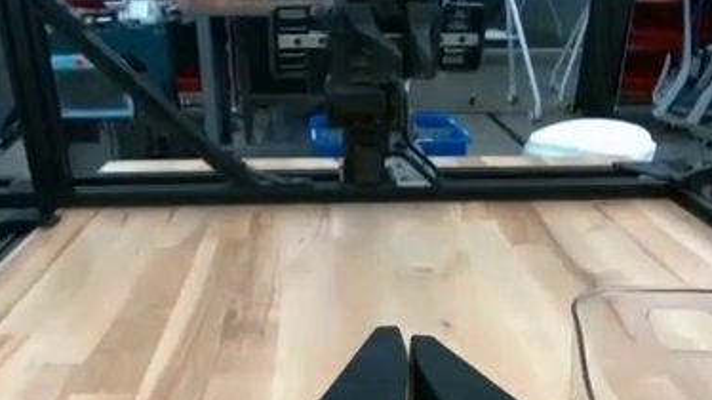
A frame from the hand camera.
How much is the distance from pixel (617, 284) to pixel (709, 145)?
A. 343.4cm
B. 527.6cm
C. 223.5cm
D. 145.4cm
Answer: A
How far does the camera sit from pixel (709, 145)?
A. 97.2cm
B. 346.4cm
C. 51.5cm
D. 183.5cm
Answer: B
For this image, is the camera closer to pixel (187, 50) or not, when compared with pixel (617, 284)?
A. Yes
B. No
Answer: B
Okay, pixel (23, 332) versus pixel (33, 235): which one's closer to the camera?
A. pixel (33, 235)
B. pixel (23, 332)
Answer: B
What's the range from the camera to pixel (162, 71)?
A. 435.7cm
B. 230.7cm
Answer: B
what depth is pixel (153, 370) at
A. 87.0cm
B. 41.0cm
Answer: B
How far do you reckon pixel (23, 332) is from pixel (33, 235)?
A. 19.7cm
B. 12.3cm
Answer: A
